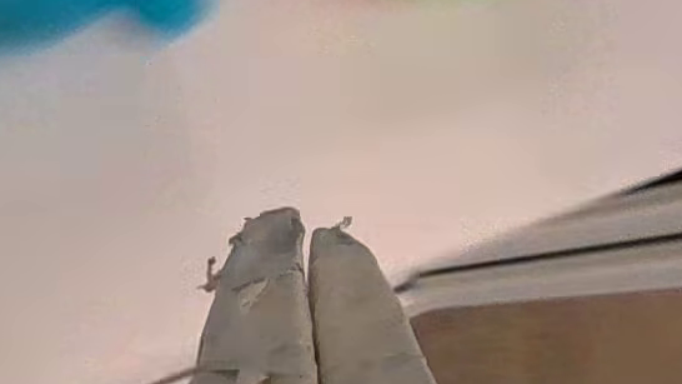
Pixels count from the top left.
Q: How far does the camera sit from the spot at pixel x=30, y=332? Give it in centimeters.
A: 20.8 cm.
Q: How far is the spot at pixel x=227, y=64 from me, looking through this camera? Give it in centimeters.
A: 26.6 cm.
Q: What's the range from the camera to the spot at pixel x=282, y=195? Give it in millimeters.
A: 264 mm.
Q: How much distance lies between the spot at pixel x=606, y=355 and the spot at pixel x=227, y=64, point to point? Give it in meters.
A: 1.019 m.
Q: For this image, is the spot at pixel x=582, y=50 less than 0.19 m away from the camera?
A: No.
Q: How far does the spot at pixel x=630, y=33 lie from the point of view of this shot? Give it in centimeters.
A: 38.6 cm.
